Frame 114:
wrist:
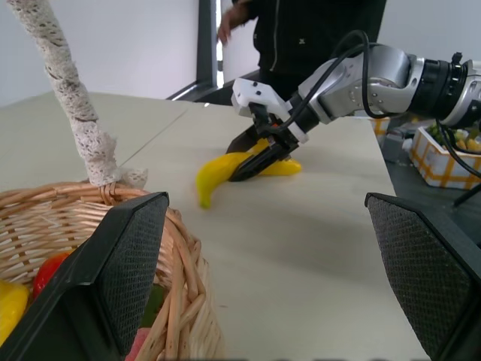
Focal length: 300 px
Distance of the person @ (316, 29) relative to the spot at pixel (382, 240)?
About 93.5 centimetres apart.
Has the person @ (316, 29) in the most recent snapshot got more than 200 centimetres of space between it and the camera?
no
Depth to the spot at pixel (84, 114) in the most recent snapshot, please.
17.5 centimetres from the camera.
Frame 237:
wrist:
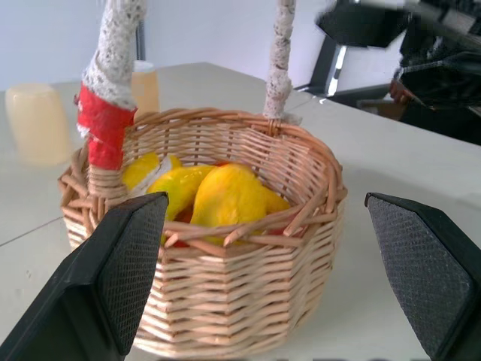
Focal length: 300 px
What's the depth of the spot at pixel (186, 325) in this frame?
16.3 centimetres.
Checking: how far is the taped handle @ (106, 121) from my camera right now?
About 12.4 centimetres from the camera.
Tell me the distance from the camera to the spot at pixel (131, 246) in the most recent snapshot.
It's 7.2 centimetres away.
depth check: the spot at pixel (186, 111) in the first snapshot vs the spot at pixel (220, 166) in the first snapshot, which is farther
I'd go with the spot at pixel (186, 111) in the first snapshot.
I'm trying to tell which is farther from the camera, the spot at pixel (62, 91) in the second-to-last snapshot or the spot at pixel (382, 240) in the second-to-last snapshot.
My answer is the spot at pixel (62, 91) in the second-to-last snapshot.
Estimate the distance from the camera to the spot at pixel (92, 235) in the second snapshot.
6.9 centimetres from the camera.
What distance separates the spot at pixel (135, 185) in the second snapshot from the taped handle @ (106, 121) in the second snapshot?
My estimate is 13.0 centimetres.
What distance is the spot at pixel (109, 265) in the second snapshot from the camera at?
6.3 centimetres.
